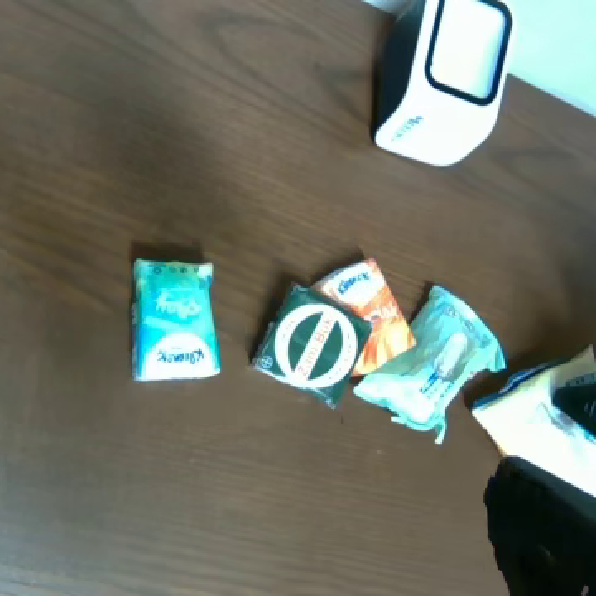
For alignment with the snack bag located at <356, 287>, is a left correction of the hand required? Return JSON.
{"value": false}
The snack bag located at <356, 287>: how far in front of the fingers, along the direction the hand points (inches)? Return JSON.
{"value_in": 11.1}
